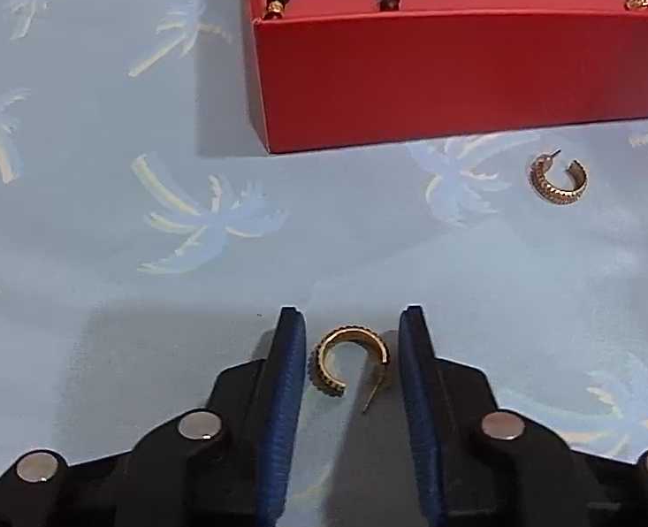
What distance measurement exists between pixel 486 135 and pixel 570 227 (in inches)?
1.68

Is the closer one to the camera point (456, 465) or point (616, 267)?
point (456, 465)

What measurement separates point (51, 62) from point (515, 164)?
185mm

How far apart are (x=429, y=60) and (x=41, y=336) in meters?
0.131

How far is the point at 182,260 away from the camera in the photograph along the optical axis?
5.74 inches

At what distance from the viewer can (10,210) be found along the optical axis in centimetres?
15.4

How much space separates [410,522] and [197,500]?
2.33 inches

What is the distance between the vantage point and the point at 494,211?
154 millimetres

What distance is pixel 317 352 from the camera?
12.9 centimetres

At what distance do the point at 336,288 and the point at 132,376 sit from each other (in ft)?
0.187

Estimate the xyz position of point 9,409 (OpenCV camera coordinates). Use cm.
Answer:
(-8.1, 4.1, 12.0)

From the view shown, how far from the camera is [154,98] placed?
181mm

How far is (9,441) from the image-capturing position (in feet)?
0.381

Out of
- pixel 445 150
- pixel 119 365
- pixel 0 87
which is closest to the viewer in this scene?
pixel 119 365

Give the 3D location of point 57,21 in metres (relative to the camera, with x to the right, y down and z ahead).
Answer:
(-0.126, -0.106, 0.211)

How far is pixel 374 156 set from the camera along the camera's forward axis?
0.543 feet

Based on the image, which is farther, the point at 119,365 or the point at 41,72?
the point at 41,72

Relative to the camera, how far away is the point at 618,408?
0.396 feet

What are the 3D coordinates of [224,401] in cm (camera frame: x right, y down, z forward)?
(-1.7, 2.4, 8.9)

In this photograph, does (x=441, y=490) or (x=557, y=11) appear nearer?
(x=441, y=490)

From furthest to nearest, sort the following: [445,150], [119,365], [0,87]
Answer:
[0,87], [445,150], [119,365]

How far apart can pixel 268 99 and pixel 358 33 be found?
32mm

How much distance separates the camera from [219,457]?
77 mm
